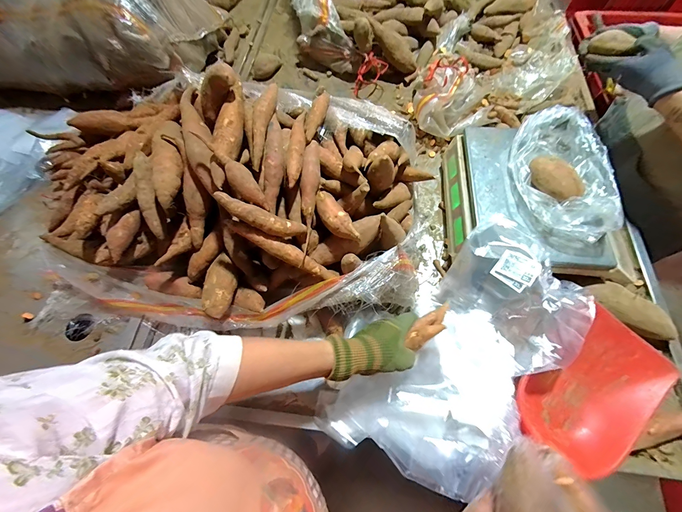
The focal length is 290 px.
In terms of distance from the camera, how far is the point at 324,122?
0.550 metres

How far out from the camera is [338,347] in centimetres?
39.6

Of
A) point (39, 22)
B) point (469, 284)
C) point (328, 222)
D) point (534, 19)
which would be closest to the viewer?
point (328, 222)

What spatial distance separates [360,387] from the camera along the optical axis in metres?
0.480

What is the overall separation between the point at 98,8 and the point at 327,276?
80.0 cm

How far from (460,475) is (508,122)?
75.6cm

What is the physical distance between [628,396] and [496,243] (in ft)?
1.017

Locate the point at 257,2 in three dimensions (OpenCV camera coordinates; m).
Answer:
(-0.278, -0.848, 0.983)

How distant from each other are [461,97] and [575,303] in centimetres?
53.5

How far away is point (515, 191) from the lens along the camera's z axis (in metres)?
0.572

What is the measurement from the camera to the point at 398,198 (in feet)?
1.732

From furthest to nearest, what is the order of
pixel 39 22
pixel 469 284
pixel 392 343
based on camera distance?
pixel 39 22, pixel 469 284, pixel 392 343

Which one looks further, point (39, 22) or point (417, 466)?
point (39, 22)

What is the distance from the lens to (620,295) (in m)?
0.518

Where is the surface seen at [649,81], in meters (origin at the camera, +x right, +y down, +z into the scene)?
(0.530, -0.300, 0.505)

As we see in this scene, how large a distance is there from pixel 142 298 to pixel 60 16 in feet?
2.273

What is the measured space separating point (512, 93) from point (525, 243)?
48.8cm

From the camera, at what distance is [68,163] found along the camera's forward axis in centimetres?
61.9

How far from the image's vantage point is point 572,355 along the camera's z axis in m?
0.440

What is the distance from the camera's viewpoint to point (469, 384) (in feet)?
1.491

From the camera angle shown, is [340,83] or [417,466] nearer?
[417,466]

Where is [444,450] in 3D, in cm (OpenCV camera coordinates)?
(15.0, 28.2, 42.6)

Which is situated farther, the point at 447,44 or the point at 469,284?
the point at 447,44
